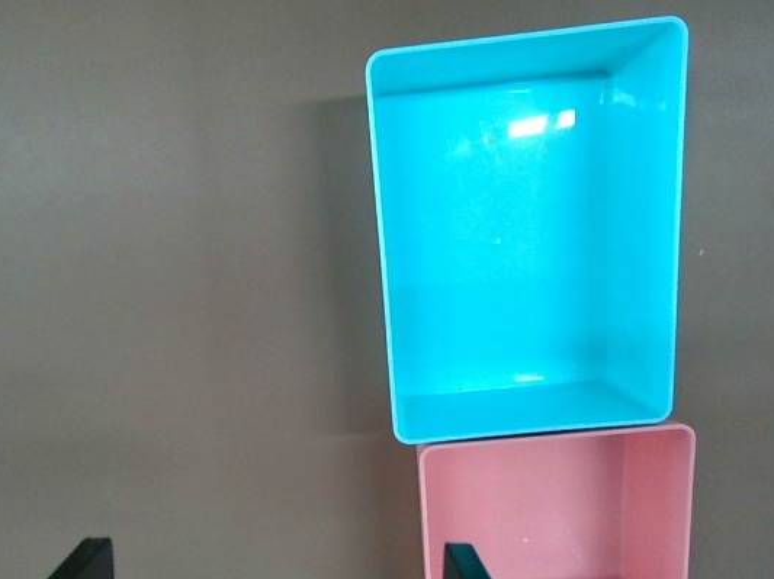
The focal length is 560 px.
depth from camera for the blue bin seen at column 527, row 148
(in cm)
52.7 cm from the camera.

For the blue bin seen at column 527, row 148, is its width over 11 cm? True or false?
true

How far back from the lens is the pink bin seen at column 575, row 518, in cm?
The camera is 60.4 cm from the pink bin seen at column 575, row 518.

